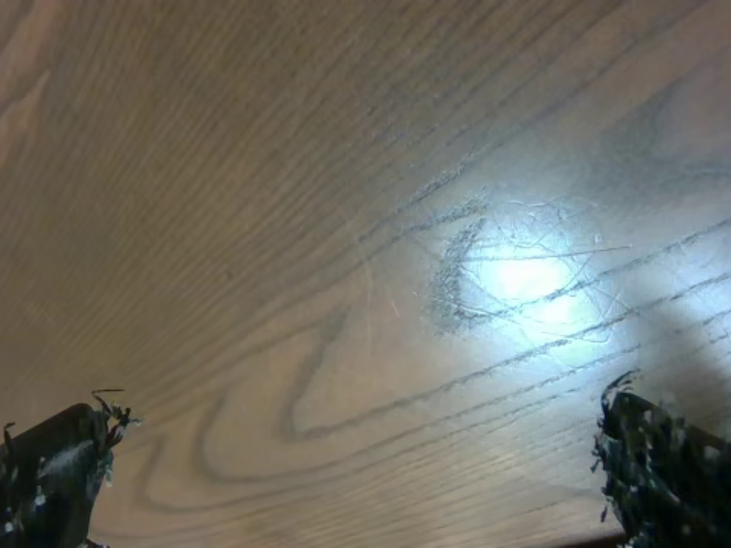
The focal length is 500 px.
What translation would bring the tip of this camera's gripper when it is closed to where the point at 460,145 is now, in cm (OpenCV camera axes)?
(4.2, -8.4, 9.8)

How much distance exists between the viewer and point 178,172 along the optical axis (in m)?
0.234

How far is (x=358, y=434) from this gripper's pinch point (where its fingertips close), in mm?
204

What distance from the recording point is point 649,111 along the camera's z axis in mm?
171

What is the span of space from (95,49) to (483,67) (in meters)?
0.170

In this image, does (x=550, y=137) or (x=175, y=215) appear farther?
(x=175, y=215)

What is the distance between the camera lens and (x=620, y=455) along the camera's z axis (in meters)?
0.092

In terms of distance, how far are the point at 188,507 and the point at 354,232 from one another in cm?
29.6

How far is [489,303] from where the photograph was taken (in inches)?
8.82

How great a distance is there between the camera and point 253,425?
0.313m

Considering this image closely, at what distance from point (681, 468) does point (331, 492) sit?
0.282m

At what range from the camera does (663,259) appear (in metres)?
0.194

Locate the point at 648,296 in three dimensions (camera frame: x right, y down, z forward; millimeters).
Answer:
(113, 9, 202)

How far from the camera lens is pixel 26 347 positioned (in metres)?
0.343

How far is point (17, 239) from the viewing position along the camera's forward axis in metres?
0.290

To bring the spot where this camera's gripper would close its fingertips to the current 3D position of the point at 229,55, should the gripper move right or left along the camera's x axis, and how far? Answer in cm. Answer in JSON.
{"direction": "left", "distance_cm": 5.1}

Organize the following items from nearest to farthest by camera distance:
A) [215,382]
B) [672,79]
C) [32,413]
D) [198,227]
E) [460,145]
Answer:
[672,79]
[460,145]
[198,227]
[215,382]
[32,413]

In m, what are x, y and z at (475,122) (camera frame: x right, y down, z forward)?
(0.041, -0.057, 0.188)

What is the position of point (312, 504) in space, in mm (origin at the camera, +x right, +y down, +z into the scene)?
(-36, 158, 337)

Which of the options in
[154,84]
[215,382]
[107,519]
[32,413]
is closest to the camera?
[154,84]

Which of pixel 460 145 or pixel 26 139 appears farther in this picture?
pixel 26 139

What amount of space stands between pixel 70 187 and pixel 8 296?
0.119 meters

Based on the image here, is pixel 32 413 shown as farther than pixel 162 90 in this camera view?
Yes

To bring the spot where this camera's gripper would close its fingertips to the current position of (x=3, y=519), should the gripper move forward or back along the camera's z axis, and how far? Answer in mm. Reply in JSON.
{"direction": "back", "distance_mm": 30}

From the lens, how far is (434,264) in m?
0.222

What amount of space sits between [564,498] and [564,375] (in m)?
0.085

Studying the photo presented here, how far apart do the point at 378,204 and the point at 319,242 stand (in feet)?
0.118
